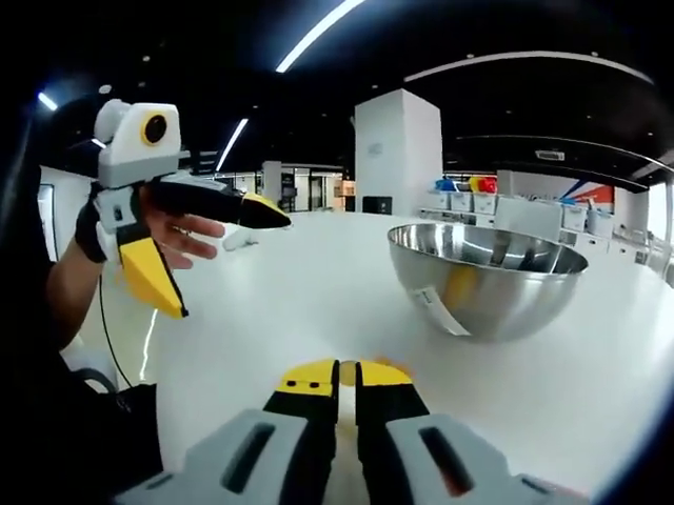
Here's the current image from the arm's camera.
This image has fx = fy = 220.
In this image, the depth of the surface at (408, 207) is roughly 110.5 inches.
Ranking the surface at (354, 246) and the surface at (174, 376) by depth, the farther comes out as the surface at (354, 246).
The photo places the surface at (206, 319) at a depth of 8.3 inches.
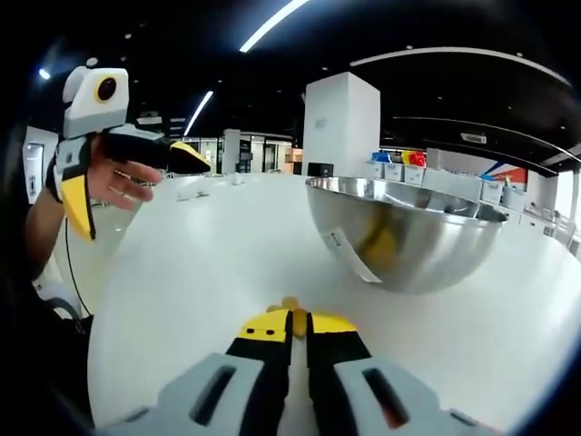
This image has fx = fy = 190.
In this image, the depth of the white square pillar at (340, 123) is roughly 107.8 inches.
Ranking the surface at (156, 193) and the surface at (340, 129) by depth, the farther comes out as the surface at (340, 129).
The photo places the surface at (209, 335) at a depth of 4.0 inches.
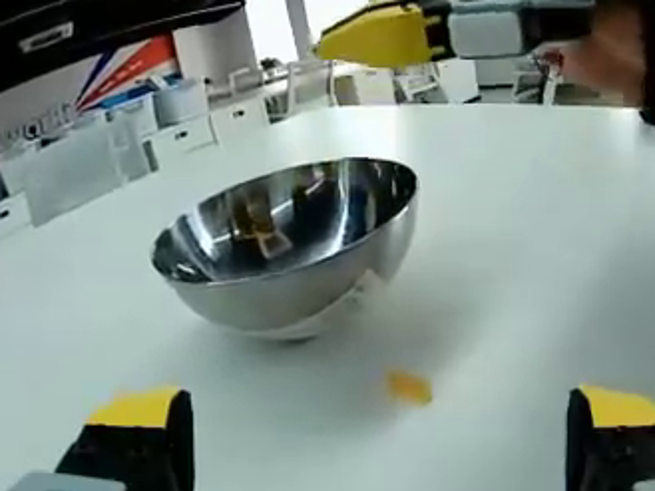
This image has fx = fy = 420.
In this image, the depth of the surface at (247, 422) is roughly 9.7 inches.
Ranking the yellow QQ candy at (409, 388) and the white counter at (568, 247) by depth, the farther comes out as the white counter.
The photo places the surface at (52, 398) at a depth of 11.7 inches.
